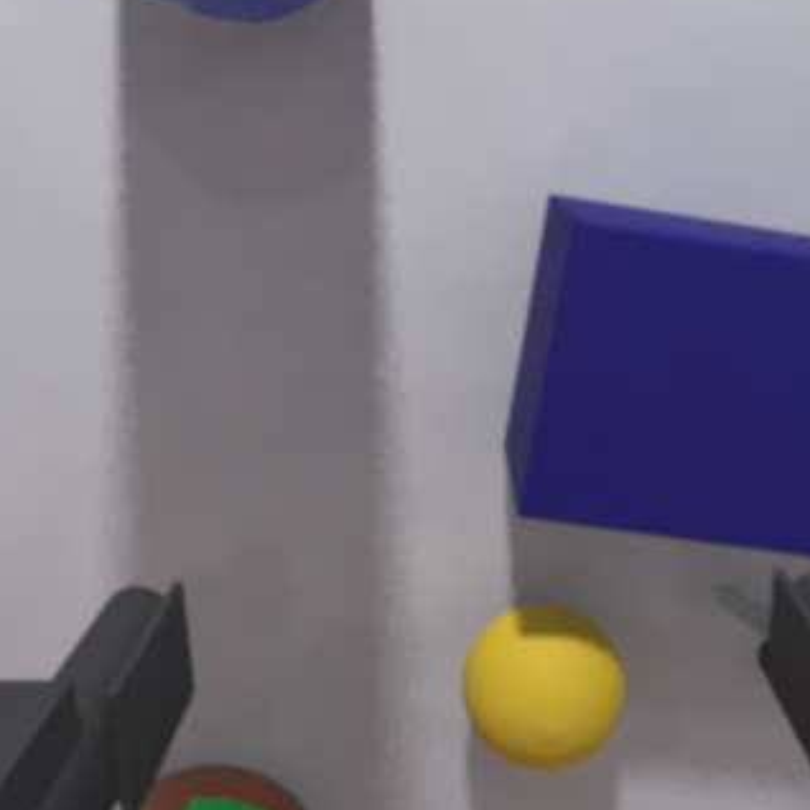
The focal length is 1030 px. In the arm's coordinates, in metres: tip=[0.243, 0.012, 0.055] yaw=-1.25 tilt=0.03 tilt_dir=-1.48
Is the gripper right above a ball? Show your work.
Ball: at (543, 686)
Where the gripper would land: (462, 443)
Error right in the picture: about 0.016 m
Error up in the picture: about -0.046 m
Picture right, in the arm's axes = (cos(yaw), sin(yaw)) = (cos(-1.25), sin(-1.25)) = (0.315, -0.949)
Picture up, in the arm's axes = (-sin(yaw), cos(yaw)) = (0.949, 0.315)
Move = error right * picture right + error up * picture up = 0.016 * (0.315, -0.949) + (-0.046) * (0.949, 0.315) = (-0.039, -0.030) m
New position = tip + move = (0.243, 0.012) + (-0.039, -0.030) = (0.204, -0.018) m
Length of the move = sqrt((-0.039)^2 + (-0.030)^2) = 0.049 m
Lined up (within 0.02 m)? 0.049 >= 0.02, so no
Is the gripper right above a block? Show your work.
Block: at (795, 393)
Where the gripper would land: (462, 443)
Error right in the picture: about 0.066 m
Error up in the picture: about 0.023 m
Picture right, in the arm's axes = (cos(yaw), sin(yaw)) = (cos(-1.25), sin(-1.25)) = (0.315, -0.949)
Picture up, in the arm's axes = (-sin(yaw), cos(yaw)) = (0.949, 0.315)
Move = error right * picture right + error up * picture up = 0.066 * (0.315, -0.949) + 0.023 * (0.949, 0.315) = (0.043, -0.055) m
New position = tip + move = (0.243, 0.012) + (0.043, -0.055) = (0.286, -0.043) m
Length of the move = sqrt(0.043^2 + (-0.055)^2) = 0.070 m
Lined up (within 0.02 m)? 0.070 >= 0.02, so no
